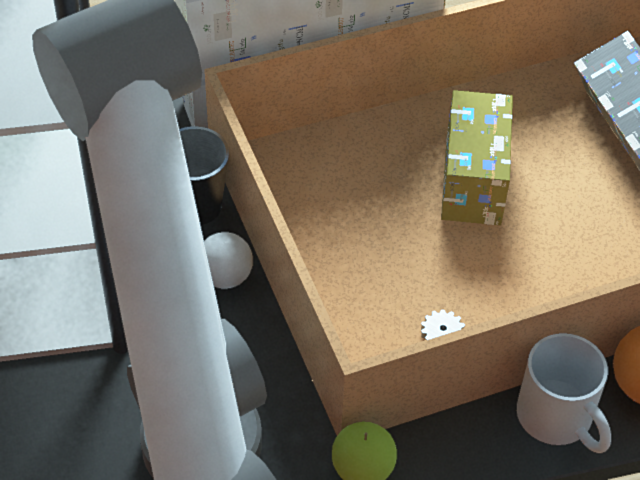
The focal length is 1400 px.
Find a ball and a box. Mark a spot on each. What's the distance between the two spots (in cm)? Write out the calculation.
Ball: at (228, 259), depth ~ 139.7 cm
Box: at (477, 158), depth ~ 145.1 cm
Difference in the image plane ~ 27.4 cm
Depth difference = 145.1 - 139.7 = 5.4 cm
Total distance = sqrt(difference in the image plane**2 + depth difference**2) = sqrt(27.4**2 + 5.4**2) = 27.9 cm
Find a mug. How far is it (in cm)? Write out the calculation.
Location: (565, 377)
Edges: (564, 334), (564, 444)
Span in pixels = 444 - 334 = 110 px
Real span ~ 10.5 cm
Depth = focal length * real span / span in pixels = 1400 * 10.5 / 110 = 133.6 cm
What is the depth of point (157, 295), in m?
0.955
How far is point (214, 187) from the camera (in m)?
1.439
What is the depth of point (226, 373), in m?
0.967
